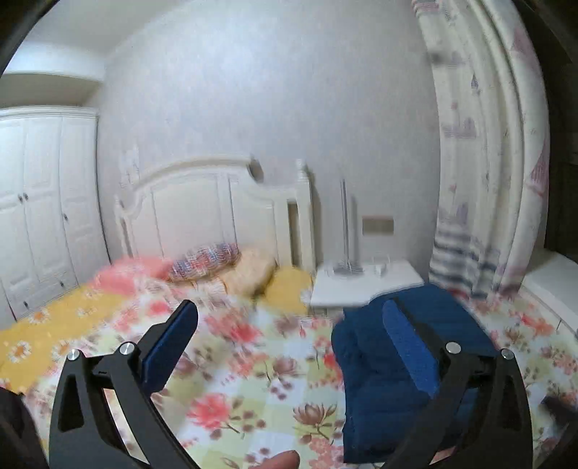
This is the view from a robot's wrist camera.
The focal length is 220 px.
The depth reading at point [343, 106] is 1002 mm.
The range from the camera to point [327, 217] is 1181 mm.
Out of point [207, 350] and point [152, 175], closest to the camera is point [207, 350].
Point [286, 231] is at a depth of 1199 mm.
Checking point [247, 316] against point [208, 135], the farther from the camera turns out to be point [208, 135].
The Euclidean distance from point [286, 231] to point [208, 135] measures 763 mm.
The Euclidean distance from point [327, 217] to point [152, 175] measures 1204 mm.
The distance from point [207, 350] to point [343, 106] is 1188 mm.
